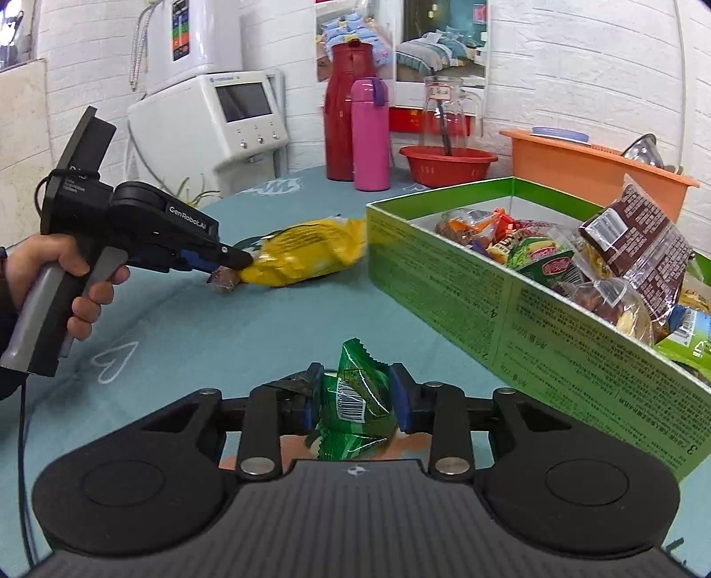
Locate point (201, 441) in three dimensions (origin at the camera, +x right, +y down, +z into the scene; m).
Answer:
(-0.036, 0.035, 0.064)

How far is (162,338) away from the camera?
0.22m

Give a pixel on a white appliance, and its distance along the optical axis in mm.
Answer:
(213,119), 587 mm

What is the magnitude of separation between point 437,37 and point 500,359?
633 millimetres

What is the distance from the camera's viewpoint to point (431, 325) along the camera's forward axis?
225 millimetres

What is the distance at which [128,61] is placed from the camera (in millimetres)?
674

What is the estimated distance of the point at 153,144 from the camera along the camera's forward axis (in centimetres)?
70.2

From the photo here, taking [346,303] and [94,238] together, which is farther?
[346,303]

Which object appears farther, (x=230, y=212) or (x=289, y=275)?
(x=230, y=212)

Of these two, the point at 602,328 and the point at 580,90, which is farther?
the point at 580,90

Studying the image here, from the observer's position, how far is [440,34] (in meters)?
0.49

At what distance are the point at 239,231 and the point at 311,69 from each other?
0.52 m

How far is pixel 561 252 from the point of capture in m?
0.16

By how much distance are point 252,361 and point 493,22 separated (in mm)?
702

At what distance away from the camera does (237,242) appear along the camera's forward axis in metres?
0.38

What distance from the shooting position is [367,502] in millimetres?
47

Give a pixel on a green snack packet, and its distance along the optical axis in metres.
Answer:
(357, 400), 0.116 metres

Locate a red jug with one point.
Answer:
[344, 116]

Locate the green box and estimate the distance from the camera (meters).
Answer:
[511, 311], 0.157 meters

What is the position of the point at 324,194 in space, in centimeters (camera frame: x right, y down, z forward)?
(-5.6, -15.7, 53.8)

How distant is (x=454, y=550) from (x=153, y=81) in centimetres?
101.4
